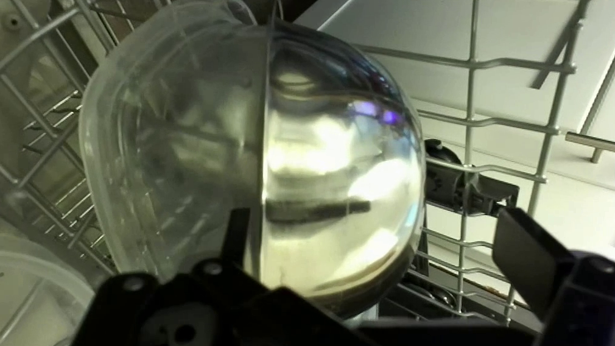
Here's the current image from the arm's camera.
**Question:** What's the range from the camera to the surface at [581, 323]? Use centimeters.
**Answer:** 8.9

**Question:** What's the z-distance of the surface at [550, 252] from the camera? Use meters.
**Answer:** 0.129

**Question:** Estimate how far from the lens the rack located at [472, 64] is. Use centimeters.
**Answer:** 24.8

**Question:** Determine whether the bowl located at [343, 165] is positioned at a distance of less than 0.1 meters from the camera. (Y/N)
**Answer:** N.

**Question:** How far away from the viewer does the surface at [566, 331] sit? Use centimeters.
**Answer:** 8.6

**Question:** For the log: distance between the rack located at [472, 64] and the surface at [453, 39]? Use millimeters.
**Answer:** 631

